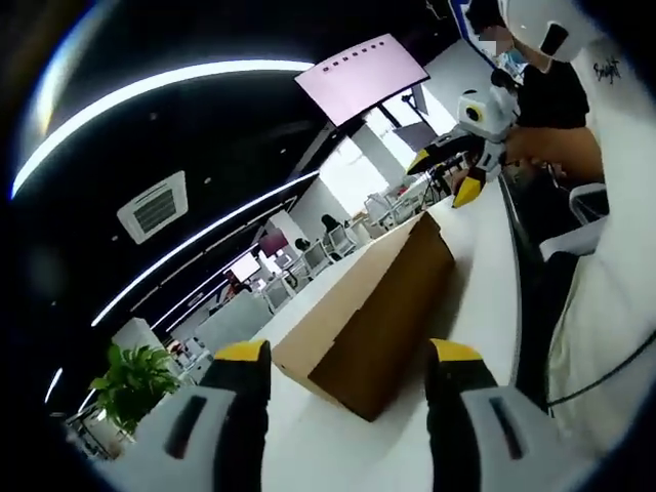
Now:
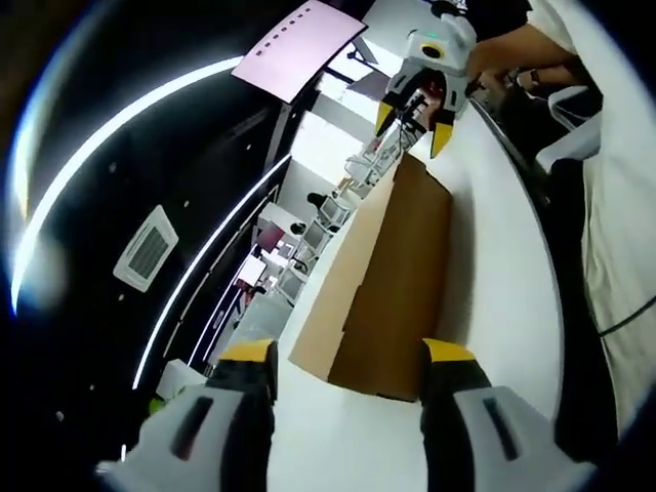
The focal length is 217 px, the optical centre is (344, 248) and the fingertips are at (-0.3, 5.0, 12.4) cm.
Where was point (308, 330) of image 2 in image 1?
[291, 339]
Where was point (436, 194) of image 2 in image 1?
[441, 256]
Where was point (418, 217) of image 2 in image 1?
[419, 273]
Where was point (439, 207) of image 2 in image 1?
[439, 269]
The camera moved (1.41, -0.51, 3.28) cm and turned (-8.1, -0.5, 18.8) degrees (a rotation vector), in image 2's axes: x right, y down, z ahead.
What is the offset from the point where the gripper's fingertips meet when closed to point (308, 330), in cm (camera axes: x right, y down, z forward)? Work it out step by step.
In image 1: (291, 339)
Lens distortion: too large to triangulate
Depth by eye ≈ 25.1 cm
Right of the camera ≈ -4.5 cm
Down from the camera ≈ 10.1 cm
From the fingertips = (right, down, depth) - fingertips = (-4.5, 10.1, 25.1) - (-0.3, 5.0, 12.4) = (-4.2, 5.1, 12.7) cm
If I closed now, would that point be between the fingertips? no
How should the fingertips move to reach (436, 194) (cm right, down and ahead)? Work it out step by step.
In image 1: (441, 256)
Lens distortion: small
Corrected for the turn = (441, 256) rotated by (8.1, 0.5, -18.8) degrees = (437, 193)
Shift in x = 437 - 436 = 1 px, too small to triangulate
Depth by eye ≈ 27.8 cm
Right of the camera ≈ 12.9 cm
Down from the camera ≈ -7.7 cm
From the fingertips = (right, down, depth) - fingertips = (12.9, -7.7, 27.8) - (-0.3, 5.0, 12.4) = (13.2, -12.7, 15.4) cm
If I closed now, would that point be between the fingertips? no
